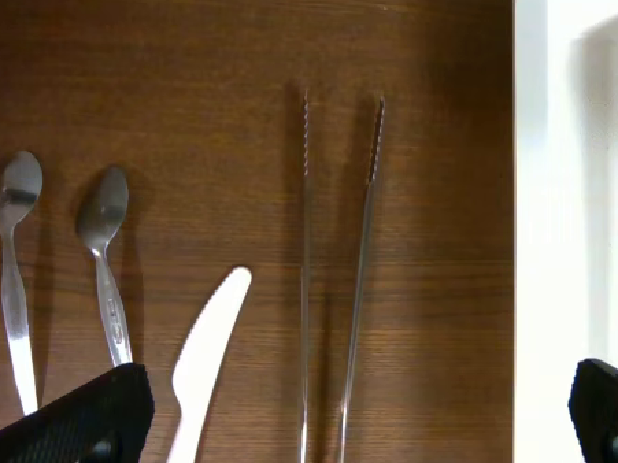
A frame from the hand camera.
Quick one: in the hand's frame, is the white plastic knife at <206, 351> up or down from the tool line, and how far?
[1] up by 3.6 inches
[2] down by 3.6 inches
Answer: 2
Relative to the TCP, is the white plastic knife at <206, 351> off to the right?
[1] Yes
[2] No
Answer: 2
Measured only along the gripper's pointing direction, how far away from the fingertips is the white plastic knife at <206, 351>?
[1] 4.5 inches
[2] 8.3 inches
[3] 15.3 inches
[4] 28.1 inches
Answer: 1
